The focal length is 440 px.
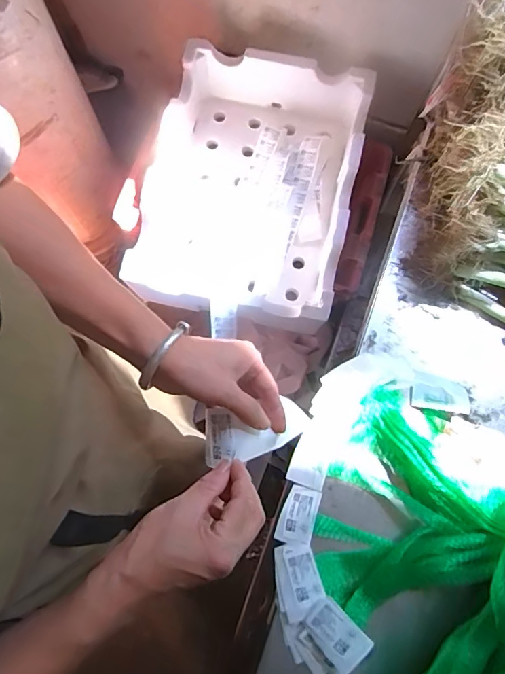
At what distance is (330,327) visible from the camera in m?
1.333

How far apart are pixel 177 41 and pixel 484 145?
3.335 feet

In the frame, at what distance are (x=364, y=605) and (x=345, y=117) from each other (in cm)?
105.6

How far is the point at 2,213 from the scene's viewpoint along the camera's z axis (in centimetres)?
33.1

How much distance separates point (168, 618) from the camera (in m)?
1.232

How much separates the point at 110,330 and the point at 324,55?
102.9 cm

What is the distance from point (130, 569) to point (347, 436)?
258 millimetres

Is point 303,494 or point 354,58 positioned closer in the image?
point 303,494

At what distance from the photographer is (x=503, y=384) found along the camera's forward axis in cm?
49.7

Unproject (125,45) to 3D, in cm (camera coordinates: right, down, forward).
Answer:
(-35.2, -80.6, 122.9)

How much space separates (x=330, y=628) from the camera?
1.355 ft

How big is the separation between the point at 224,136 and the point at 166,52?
0.297 m

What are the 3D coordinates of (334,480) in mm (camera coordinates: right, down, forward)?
(88, 152, 471)

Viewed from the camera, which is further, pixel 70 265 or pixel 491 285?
pixel 491 285

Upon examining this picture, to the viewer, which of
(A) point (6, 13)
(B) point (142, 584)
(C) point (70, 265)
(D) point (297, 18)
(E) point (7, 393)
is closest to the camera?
(E) point (7, 393)

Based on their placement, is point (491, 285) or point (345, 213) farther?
point (345, 213)

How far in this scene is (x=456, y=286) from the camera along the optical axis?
1.661 feet

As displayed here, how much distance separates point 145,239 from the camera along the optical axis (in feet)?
3.453

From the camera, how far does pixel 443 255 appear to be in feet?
1.551

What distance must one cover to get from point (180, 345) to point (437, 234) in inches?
13.10

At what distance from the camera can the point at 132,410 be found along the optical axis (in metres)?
0.440

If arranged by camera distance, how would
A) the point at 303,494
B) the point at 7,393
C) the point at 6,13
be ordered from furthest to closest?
the point at 6,13 > the point at 303,494 > the point at 7,393

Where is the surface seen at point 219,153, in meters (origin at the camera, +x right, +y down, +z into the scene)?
(-0.085, -0.476, 1.151)
